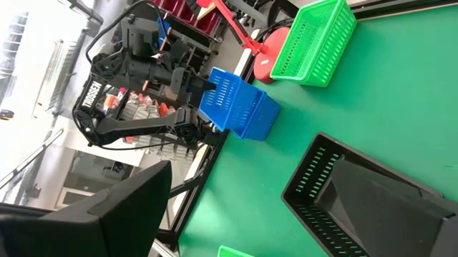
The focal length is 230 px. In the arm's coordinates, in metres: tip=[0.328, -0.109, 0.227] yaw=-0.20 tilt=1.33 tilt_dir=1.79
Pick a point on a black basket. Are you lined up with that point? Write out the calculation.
Black basket: pixel (309, 196)
Where the gripper would land if lowered vertically: right of the picture
Error right in the picture ≈ -0.137 m
Error up in the picture ≈ 0.095 m
Picture right, in the arm's axes = (cos(yaw), sin(yaw)) = (cos(-0.20), sin(-0.20)) = (0.980, -0.199)
Picture up, in the arm's axes = (-sin(yaw), cos(yaw)) = (0.199, 0.980)
Move = error right * picture right + error up * picture up = -0.137 * (0.980, -0.199) + 0.095 * (0.199, 0.980) = (-0.115, 0.120) m
New position = tip + move = (0.328, -0.109) + (-0.115, 0.120) = (0.213, 0.011) m
Distance to move = sqrt((-0.115)^2 + 0.120^2) = 0.166 m
Lined up (within 0.02 m)? 0.166 >= 0.02, so no
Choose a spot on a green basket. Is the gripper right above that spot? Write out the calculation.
Green basket: pixel (313, 56)
Where the gripper would land if lowered vertically: right of the picture
Error right in the picture ≈ -0.025 m
Error up in the picture ≈ 0.278 m
Picture right, in the arm's axes = (cos(yaw), sin(yaw)) = (cos(-0.20), sin(-0.20)) = (0.980, -0.199)
Picture up, in the arm's axes = (-sin(yaw), cos(yaw)) = (0.199, 0.980)
Move = error right * picture right + error up * picture up = -0.025 * (0.980, -0.199) + 0.278 * (0.199, 0.980) = (0.031, 0.277) m
New position = tip + move = (0.328, -0.109) + (0.031, 0.277) = (0.359, 0.168) m
Distance to move = sqrt(0.031^2 + 0.277^2) = 0.279 m
Lined up (within 0.02 m)? 0.279 >= 0.02, so no
